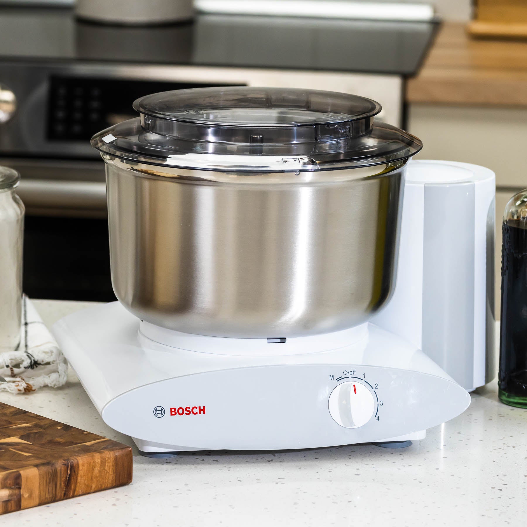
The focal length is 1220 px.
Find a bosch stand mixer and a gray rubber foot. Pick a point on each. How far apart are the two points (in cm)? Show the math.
Bosch stand mixer: at (281, 277), depth ≈ 96.9 cm
Gray rubber foot: at (158, 455), depth ≈ 100.3 cm
Offset across the image ≈ 17.7 cm
Depth offset = 100.3 - 96.9 = 3.4 cm
Straight-line distance = √(offset across the image² + depth offset²) = √(17.7² + 3.4²) = 18.0 cm
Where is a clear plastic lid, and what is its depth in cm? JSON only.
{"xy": [255, 131], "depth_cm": 97.9}
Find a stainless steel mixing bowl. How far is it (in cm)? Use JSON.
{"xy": [252, 241], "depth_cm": 95.8}
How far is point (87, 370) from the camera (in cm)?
103.8
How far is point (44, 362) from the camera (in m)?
1.171
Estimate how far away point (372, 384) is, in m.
1.008
